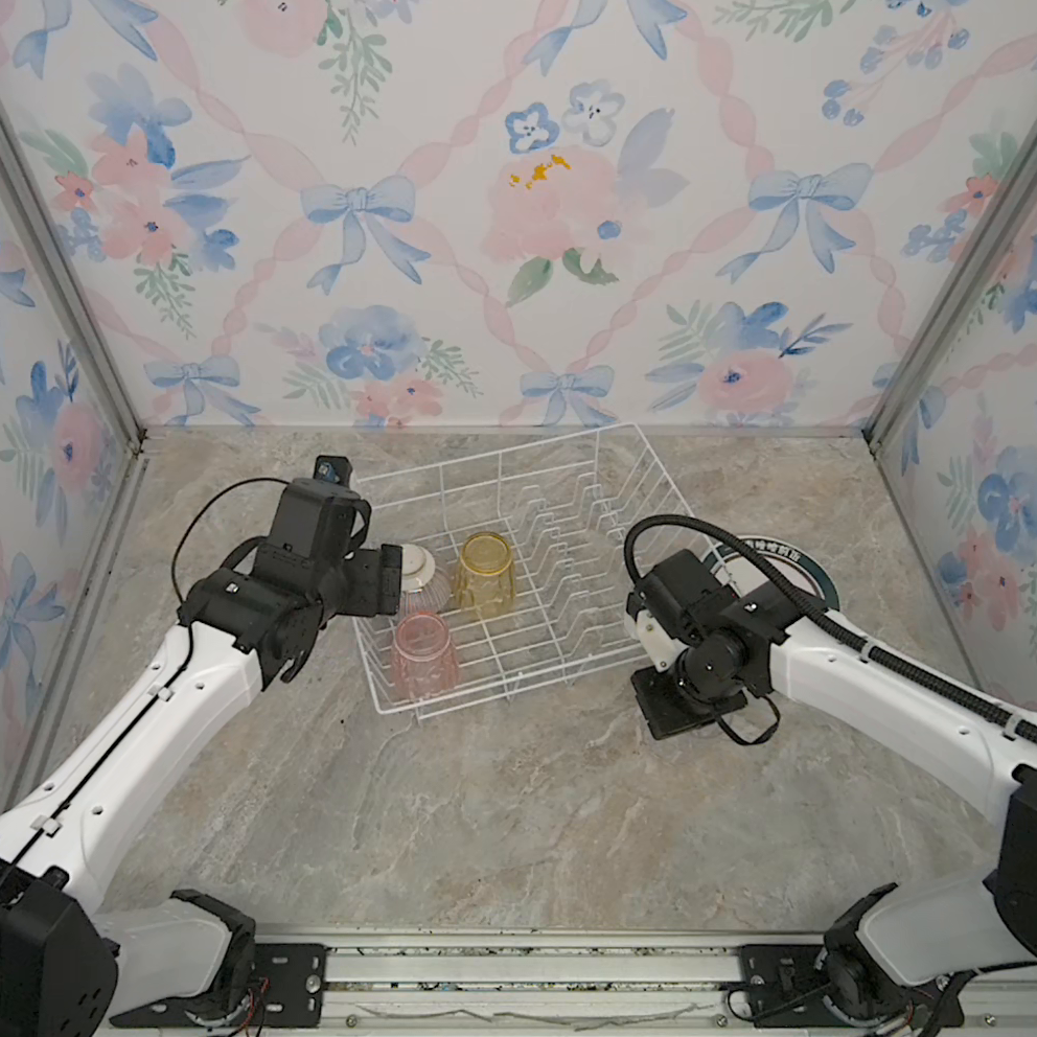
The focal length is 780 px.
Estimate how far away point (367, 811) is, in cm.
86.2
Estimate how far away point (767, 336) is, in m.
1.130
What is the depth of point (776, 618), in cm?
60.4
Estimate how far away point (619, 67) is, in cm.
85.9
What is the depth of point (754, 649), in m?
0.599
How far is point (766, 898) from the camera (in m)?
0.810
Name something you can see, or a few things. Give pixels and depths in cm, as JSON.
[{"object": "pink glass cup", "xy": [424, 663], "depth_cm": 87.1}]
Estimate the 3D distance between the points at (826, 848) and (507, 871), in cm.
34.7
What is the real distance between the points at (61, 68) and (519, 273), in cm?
57.7
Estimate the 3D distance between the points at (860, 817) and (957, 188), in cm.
76.4
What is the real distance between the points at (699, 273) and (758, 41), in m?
0.285
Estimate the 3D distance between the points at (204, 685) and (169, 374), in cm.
79.6
